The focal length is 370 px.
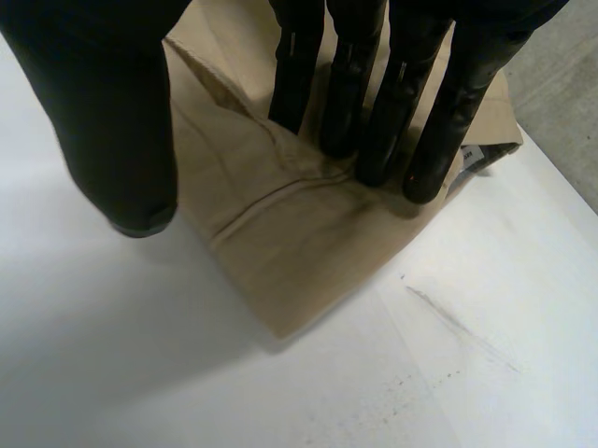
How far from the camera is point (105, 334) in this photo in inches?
4.05

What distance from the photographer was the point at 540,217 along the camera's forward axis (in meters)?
0.368

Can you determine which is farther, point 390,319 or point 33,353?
point 390,319

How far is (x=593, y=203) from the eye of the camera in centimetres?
53.8

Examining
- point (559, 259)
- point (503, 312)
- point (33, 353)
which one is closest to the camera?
point (33, 353)

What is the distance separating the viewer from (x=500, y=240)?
28.2 centimetres

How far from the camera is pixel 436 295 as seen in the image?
0.197 metres

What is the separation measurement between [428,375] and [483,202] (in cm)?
19.5

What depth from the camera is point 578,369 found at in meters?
0.235

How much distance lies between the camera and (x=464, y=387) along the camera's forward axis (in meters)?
0.169

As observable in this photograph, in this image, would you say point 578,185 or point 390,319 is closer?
point 390,319

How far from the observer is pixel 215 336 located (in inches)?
4.70

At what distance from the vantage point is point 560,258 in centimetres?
33.3

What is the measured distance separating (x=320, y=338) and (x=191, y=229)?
6.4cm

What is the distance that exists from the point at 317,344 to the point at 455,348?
0.084 m

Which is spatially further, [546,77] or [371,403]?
[546,77]

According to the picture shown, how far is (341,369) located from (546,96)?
2.059ft

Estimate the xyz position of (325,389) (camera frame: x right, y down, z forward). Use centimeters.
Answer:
(1.1, 6.0, 13.0)

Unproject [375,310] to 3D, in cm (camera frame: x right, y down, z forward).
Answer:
(3.6, 4.0, 16.6)

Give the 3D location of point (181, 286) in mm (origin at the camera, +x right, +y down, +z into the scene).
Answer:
(-38, 22, 123)

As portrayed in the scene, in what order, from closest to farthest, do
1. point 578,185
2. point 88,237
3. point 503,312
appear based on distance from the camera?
point 88,237 → point 503,312 → point 578,185

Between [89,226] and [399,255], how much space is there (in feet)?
0.487

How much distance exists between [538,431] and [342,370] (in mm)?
119
